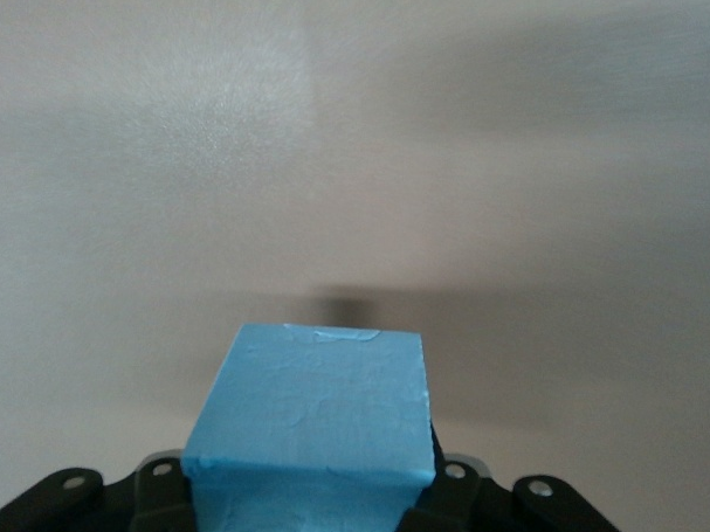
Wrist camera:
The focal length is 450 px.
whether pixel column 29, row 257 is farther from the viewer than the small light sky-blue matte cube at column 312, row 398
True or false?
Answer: true
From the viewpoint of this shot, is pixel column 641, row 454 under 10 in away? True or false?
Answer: true
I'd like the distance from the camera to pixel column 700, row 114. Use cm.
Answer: 15.1 cm
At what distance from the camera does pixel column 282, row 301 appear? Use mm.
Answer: 198 mm
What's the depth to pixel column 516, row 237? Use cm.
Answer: 17.3 cm
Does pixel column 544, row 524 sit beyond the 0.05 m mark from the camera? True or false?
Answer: true
